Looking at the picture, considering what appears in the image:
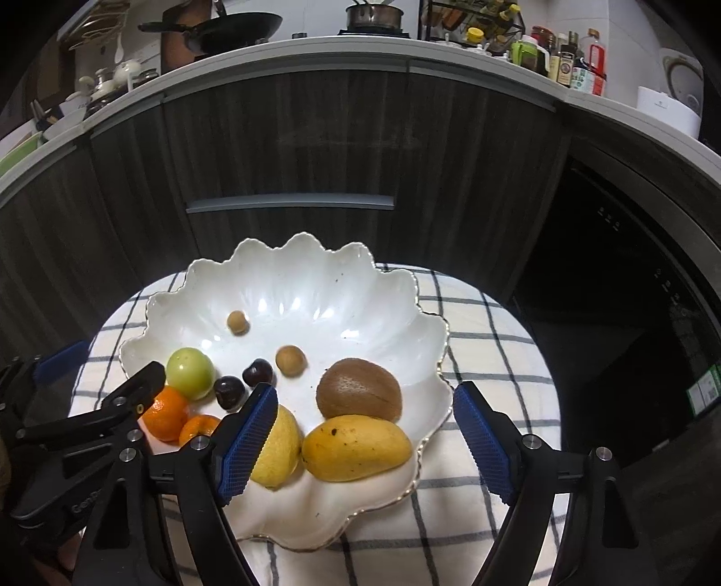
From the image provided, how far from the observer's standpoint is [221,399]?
0.21m

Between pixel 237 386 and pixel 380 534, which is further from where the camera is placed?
pixel 237 386

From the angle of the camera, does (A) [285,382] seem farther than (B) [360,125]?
No

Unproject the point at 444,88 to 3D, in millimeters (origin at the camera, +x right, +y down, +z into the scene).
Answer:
(165, -461, 425)

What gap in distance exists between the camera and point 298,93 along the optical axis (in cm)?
44.7

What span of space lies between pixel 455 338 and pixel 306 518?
0.23m

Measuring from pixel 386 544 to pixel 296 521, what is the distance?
7.4cm

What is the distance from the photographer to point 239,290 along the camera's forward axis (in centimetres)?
28.3

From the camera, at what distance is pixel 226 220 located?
67.9 cm

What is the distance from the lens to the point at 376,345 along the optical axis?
10.26 inches

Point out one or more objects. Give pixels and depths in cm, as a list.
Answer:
- mango (355, 447): 14.9 cm
- lemon (276, 444): 16.1 cm
- kiwi (358, 395): 18.6 cm

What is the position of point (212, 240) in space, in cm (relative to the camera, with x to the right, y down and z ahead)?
(-45.6, -21.0, 72.6)

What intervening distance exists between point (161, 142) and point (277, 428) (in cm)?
77.1

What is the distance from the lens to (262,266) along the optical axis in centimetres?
28.9

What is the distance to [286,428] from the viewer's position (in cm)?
17.1

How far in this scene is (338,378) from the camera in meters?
0.20

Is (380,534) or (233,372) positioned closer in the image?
(380,534)

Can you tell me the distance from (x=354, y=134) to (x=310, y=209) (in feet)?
0.73
